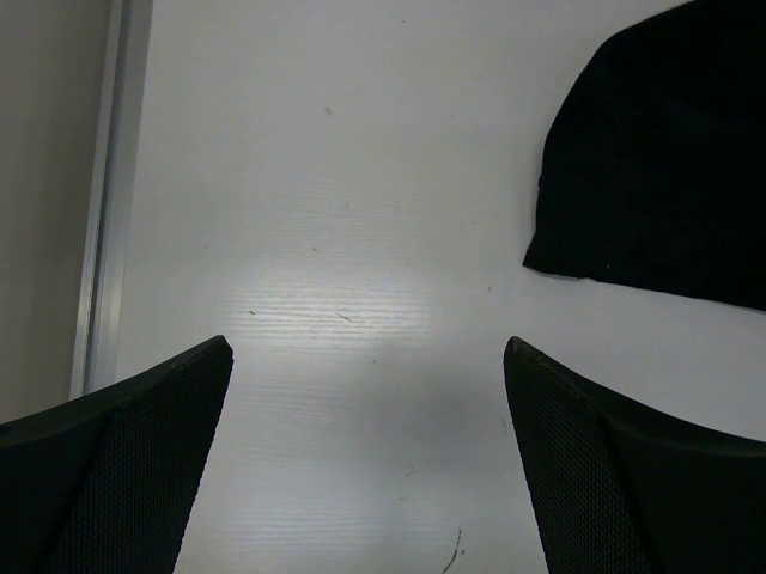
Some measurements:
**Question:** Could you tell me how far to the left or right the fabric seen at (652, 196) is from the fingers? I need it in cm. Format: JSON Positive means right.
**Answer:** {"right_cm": 22.0}

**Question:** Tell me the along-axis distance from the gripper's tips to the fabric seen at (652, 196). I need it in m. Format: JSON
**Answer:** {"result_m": 0.215}

